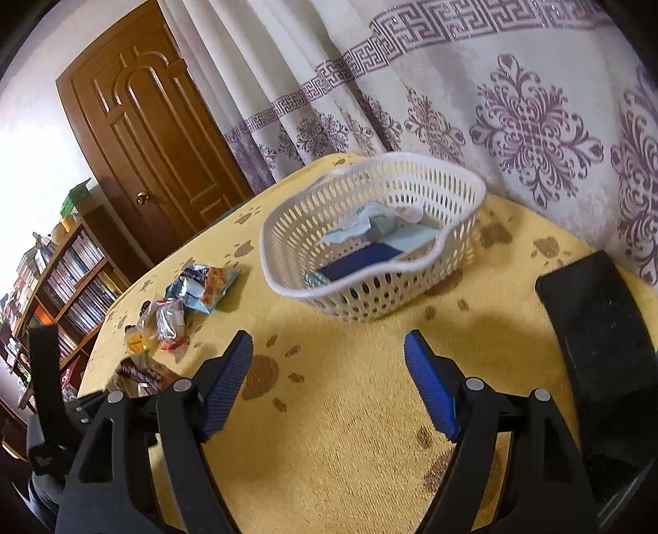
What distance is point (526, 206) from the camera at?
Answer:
203 mm.
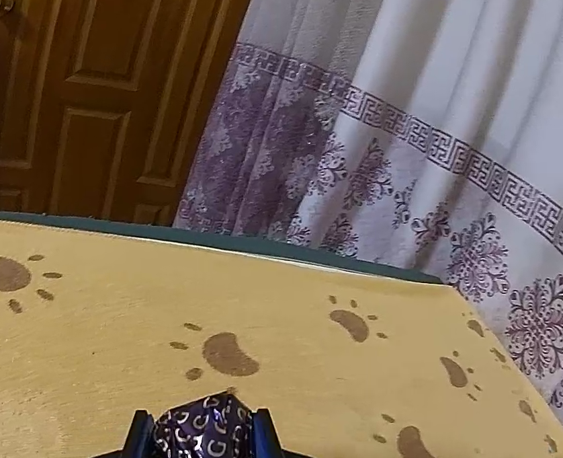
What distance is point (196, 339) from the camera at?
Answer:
284 mm.
